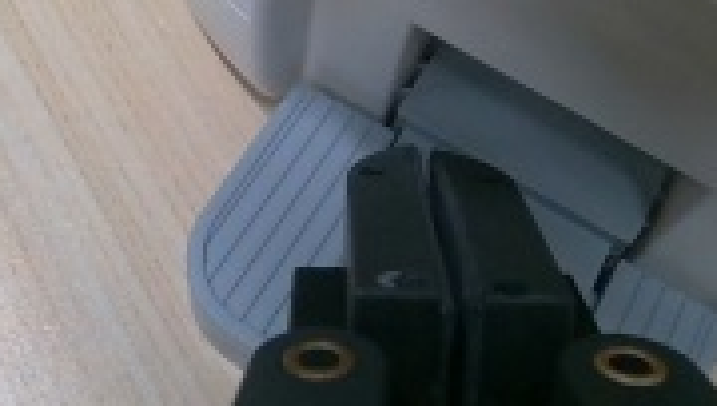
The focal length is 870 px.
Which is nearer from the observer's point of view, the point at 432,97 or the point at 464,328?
the point at 464,328

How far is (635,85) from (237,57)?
2.26 inches

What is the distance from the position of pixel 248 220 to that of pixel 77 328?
1.06 inches

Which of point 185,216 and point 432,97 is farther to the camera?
point 185,216

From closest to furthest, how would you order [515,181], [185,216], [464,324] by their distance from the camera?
[464,324] → [515,181] → [185,216]

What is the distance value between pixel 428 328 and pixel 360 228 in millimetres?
14

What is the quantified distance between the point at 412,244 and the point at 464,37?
0.032 meters

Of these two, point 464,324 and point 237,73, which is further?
point 237,73

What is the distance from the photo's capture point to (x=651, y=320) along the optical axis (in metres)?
0.099

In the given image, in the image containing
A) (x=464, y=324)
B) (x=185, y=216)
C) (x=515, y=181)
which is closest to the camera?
(x=464, y=324)

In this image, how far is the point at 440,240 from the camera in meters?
0.087

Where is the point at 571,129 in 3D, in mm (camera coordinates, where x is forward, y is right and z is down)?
(99, 24, -8)

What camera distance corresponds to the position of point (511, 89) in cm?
9.9

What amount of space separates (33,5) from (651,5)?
97 mm

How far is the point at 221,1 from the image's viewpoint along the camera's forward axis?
11.3 cm

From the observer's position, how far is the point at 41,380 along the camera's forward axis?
0.111m

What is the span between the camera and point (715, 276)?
113 mm

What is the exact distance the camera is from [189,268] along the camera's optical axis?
0.364 feet

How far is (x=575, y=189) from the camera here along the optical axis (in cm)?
9.7

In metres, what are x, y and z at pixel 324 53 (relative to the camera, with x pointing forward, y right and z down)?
(0.116, -0.005, -0.020)

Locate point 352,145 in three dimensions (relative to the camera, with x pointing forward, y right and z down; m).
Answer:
(0.120, -0.001, -0.008)

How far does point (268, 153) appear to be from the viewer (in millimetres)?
118

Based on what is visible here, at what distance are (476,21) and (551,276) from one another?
3.5 cm
